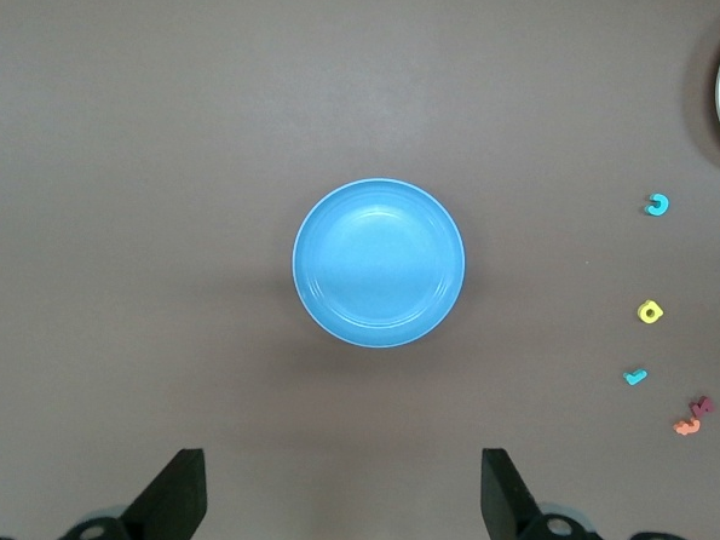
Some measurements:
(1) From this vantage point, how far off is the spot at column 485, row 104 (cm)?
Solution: Approximately 53.0 centimetres.
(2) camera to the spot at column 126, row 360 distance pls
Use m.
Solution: Approximately 0.591 metres.
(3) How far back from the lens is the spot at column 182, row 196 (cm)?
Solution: Approximately 55.3 centimetres.
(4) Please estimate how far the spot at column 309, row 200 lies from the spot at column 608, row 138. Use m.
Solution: Approximately 0.354 metres.
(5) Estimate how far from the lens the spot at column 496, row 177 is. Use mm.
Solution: Approximately 545 millimetres.
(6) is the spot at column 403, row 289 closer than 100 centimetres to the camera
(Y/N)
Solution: Y.
